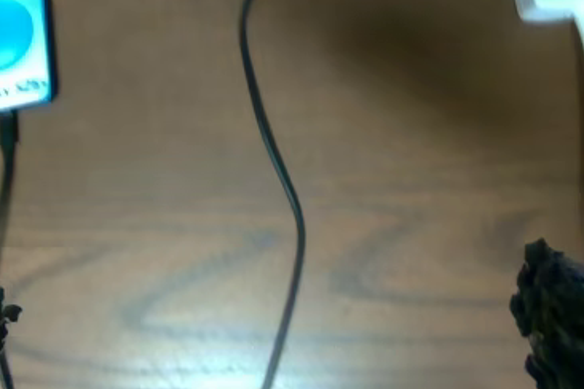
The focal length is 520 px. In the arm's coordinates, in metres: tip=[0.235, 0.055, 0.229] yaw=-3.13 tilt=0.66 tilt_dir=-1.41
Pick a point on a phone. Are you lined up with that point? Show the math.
Phone: pixel (3, 56)
Where the gripper would land if it went straight down: (281, 263)
Error right in the image ≈ -0.192 m
Error up in the image ≈ 0.138 m
Image right, in the arm's axes = (cos(yaw), sin(yaw)) = (cos(-3.13), sin(-3.13)) = (-1.000, -0.012)
Image up, in the arm's axes = (-sin(yaw), cos(yaw)) = (0.012, -1.000)
Move = error right * image right + error up * image up = -0.192 * (-1.000, -0.012) + 0.138 * (0.012, -1.000) = (0.194, -0.136) m
New position = tip + move = (0.235, 0.055) + (0.194, -0.136) = (0.429, -0.081) m
Length of the move = sqrt(0.194^2 + (-0.136)^2) = 0.237 m
Lined up (within 0.02 m)? 0.237 >= 0.02, so no
